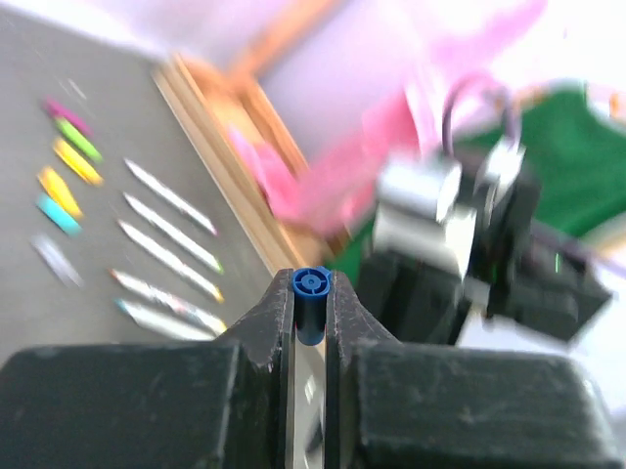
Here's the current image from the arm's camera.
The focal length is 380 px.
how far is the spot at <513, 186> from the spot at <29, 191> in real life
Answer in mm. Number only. 388
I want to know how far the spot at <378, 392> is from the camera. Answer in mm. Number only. 45
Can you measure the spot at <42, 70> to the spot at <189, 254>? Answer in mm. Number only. 253
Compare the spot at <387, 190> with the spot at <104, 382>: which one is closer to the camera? spot at <104, 382>
